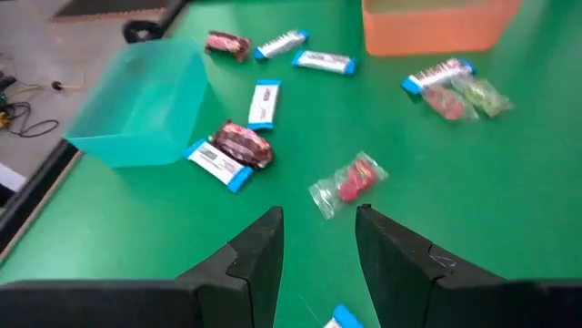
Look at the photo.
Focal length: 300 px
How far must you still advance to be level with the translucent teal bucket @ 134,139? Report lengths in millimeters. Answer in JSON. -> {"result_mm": 219}
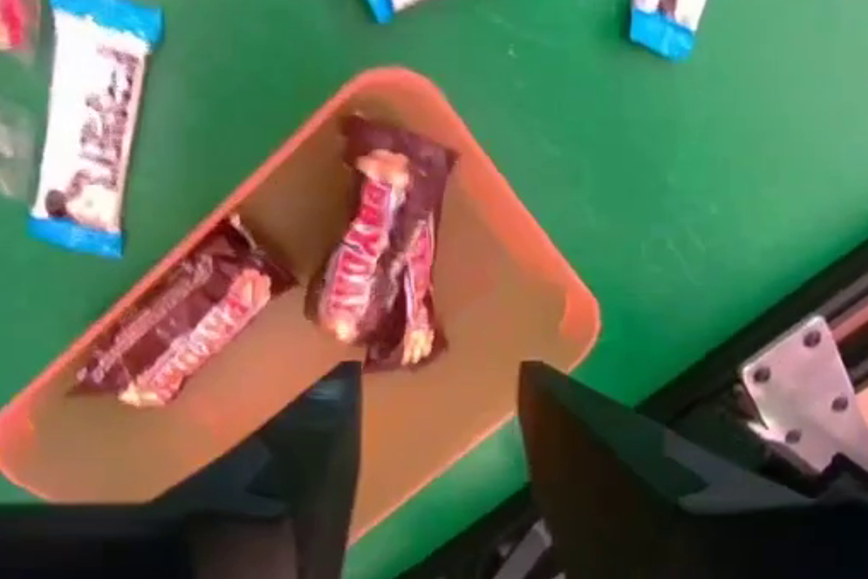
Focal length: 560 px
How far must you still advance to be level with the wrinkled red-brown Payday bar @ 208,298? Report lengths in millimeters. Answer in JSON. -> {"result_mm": 100}
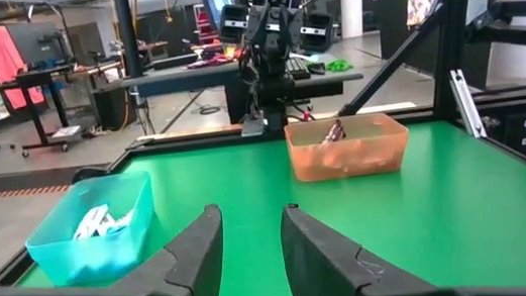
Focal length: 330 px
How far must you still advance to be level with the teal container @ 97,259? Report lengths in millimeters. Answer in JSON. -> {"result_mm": 221}
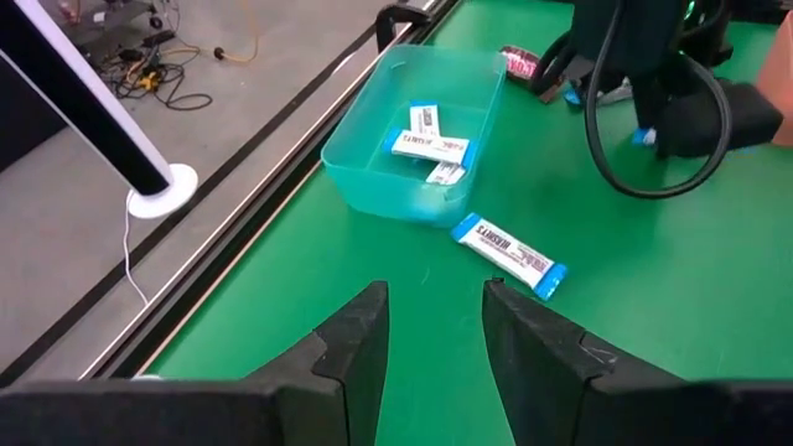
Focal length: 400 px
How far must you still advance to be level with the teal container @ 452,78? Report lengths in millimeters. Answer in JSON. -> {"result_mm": 359}
